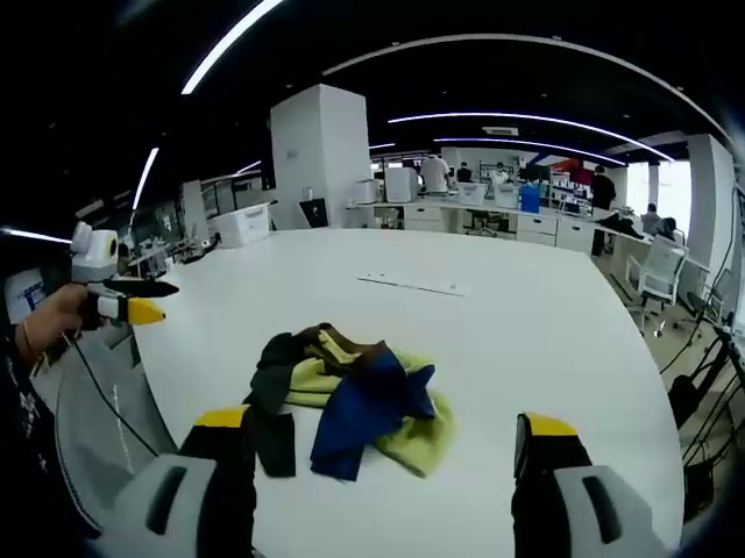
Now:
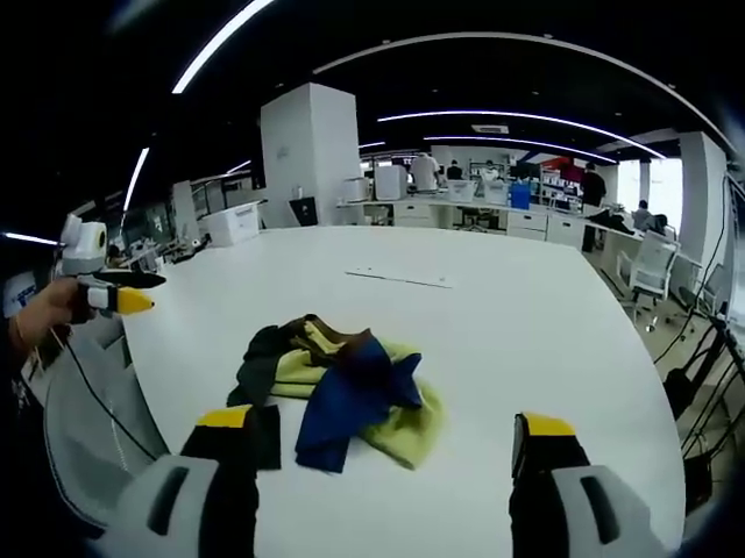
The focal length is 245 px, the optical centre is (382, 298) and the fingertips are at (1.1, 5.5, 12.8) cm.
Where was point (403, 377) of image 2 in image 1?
[417, 389]
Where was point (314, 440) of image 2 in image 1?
[329, 448]
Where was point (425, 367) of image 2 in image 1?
[438, 379]
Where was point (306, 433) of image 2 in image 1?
[321, 441]
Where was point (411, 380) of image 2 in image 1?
[424, 391]
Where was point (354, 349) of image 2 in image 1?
[369, 359]
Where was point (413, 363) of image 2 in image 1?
[427, 375]
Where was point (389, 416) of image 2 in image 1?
[402, 426]
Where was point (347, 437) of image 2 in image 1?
[361, 446]
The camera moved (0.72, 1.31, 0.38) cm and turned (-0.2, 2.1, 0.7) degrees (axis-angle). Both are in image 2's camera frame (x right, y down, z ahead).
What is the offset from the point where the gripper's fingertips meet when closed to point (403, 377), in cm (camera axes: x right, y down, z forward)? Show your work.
Match in image 1: (417, 389)
Lens distortion: too large to triangulate
Depth ≈ 24.3 cm
Right of the camera ≈ 2.2 cm
Down from the camera ≈ 8.2 cm
Offset = (right, down, depth) − fingertips = (2.2, 8.2, 24.3) − (1.1, 5.5, 12.8) = (1.1, 2.7, 11.5) cm
Between the fingers? no
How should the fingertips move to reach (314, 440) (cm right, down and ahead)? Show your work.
Match in image 1: (329, 448)
Lens distortion: too large to triangulate
Depth ≈ 21.0 cm
Right of the camera ≈ -6.7 cm
Down from the camera ≈ 14.2 cm
Offset = (right, down, depth) − fingertips = (-6.7, 14.2, 21.0) − (1.1, 5.5, 12.8) = (-7.8, 8.7, 8.2) cm
Between the fingers? no
